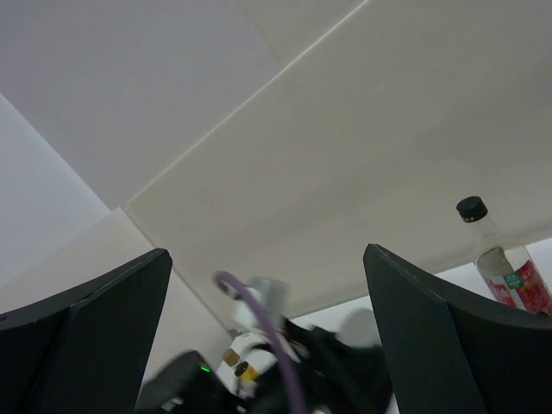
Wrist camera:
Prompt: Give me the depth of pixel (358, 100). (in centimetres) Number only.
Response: 65.3

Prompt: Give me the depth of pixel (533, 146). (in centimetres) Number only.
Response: 58.9

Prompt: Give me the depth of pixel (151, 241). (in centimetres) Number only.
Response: 107.8

